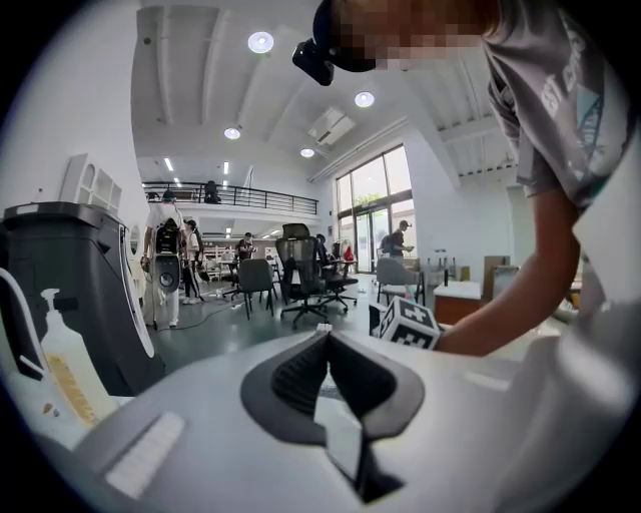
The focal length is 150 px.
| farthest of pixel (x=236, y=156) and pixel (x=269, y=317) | Pixel (x=236, y=156). |
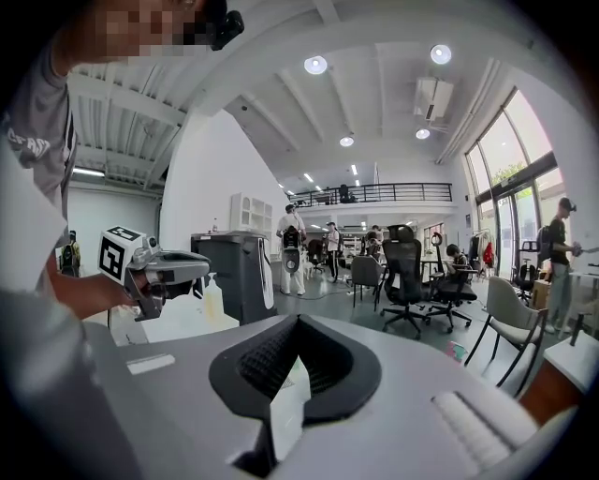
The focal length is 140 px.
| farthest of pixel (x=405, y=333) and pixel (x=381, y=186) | Pixel (x=381, y=186). |
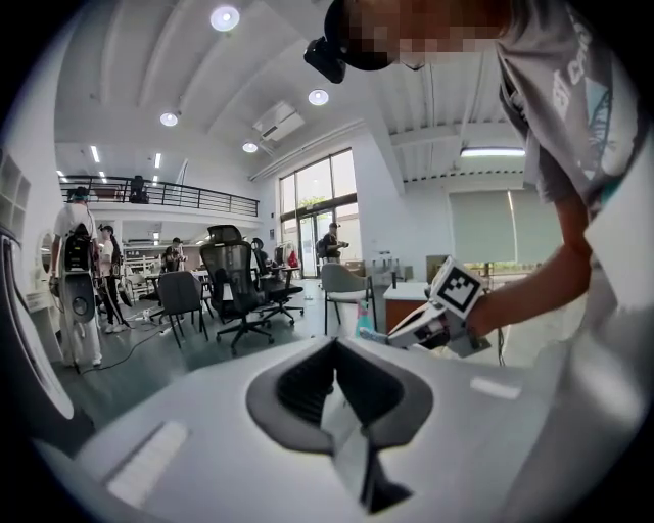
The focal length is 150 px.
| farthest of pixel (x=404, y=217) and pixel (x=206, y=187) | Pixel (x=206, y=187). |
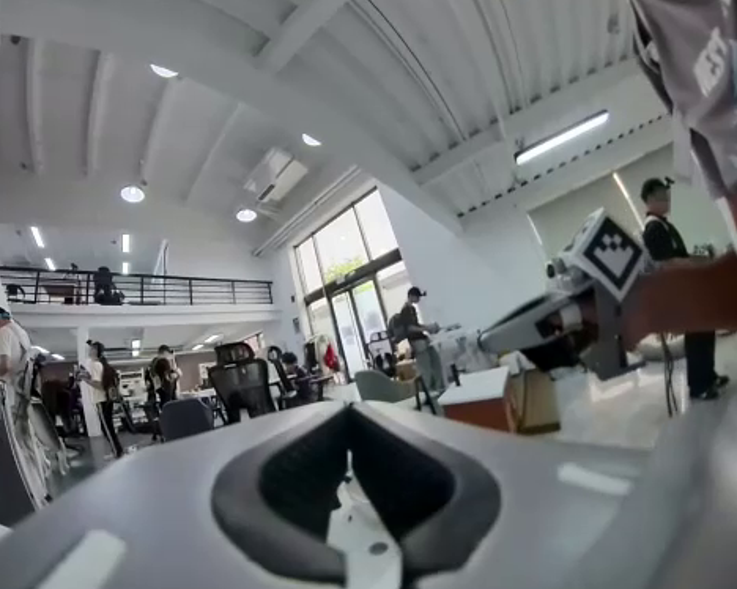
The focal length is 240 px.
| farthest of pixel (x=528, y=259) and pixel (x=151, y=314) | Pixel (x=151, y=314). |
